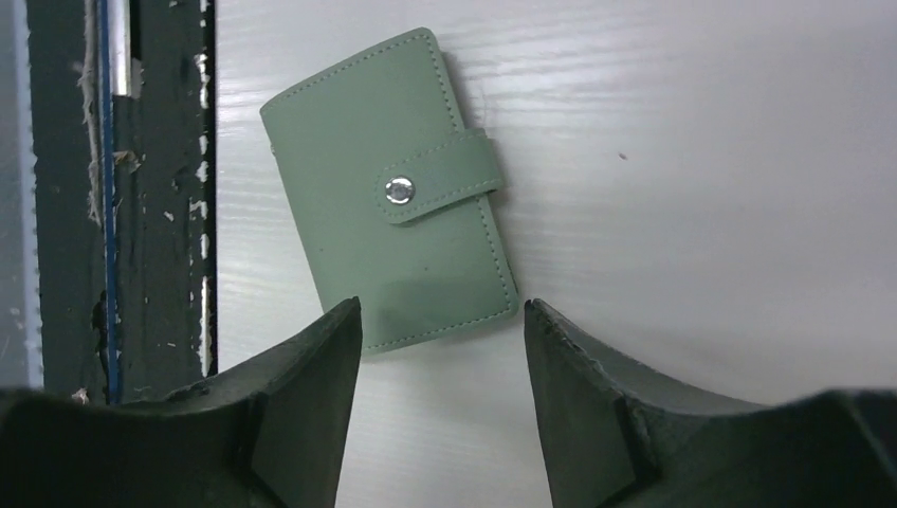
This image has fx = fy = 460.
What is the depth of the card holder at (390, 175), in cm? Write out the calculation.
Real span ≈ 10.4 cm
Edges: (352, 56), (442, 335)
Span in the image = √((442 - 352)² + (335 - 56)²) = 293 px
Distance = focal length · real span / span in the image = 460 · 10.4 / 293 = 16.3 cm
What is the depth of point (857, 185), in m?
0.13
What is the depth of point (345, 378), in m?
0.12
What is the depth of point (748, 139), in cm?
13.8
